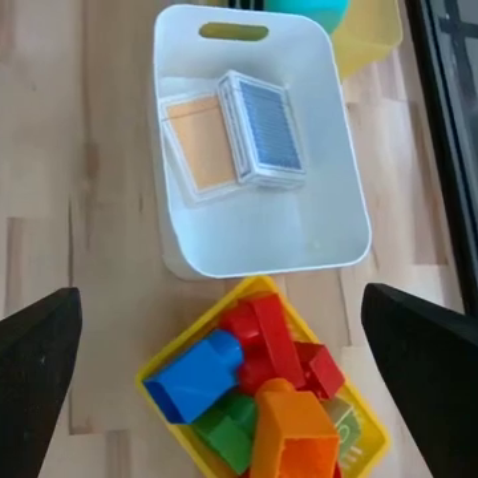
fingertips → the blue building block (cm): 14.5
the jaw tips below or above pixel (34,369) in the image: above
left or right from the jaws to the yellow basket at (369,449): right
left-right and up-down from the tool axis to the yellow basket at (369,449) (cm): 11.2 right / 18.6 down
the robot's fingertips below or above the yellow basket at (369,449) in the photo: above
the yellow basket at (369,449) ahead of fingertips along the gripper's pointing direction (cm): 13.0
